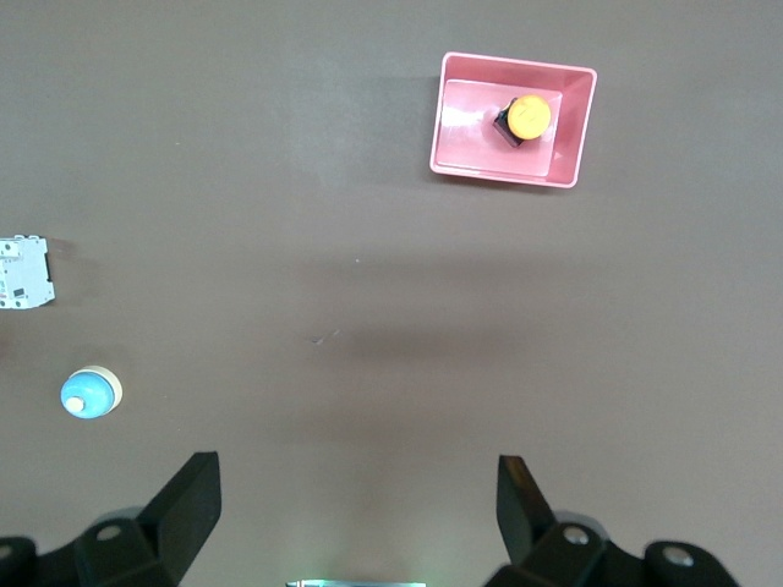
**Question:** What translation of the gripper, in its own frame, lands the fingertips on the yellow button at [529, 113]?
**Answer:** right: 5.4 in, up: 7.7 in and forward: 11.6 in

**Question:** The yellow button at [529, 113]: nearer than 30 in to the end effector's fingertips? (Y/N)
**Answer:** Y

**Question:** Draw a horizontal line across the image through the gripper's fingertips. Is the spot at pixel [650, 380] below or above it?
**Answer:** above

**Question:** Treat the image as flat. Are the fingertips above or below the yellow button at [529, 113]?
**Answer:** below

